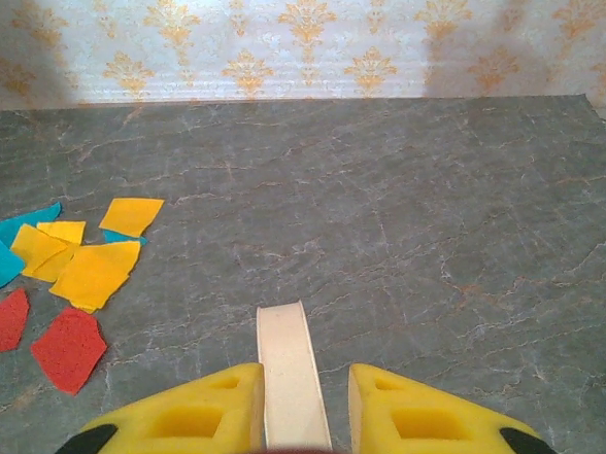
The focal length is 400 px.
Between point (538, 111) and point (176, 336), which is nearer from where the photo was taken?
point (176, 336)

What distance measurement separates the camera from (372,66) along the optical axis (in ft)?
1.52

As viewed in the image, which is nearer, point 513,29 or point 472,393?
point 472,393

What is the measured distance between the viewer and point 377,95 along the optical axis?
493 millimetres

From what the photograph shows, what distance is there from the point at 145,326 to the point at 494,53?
457mm

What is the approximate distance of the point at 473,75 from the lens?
1.540 ft

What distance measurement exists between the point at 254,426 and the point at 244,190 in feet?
1.14

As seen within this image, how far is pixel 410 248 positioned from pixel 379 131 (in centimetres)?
15.9

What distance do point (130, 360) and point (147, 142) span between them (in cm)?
25.2

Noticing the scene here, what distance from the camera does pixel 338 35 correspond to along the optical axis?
0.43 m

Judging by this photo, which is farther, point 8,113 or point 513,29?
point 8,113

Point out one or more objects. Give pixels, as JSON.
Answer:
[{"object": "flat cream handle", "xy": [285, 348]}]

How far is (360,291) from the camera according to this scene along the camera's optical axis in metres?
0.34

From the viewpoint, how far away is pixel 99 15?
1.386 feet

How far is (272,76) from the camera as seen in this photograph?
1.565ft

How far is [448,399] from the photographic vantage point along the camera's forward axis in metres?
0.07

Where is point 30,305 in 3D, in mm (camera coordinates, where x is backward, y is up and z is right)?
(-347, -68, -235)

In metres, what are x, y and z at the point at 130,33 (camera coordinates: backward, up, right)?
(-0.437, 0.210, -0.187)
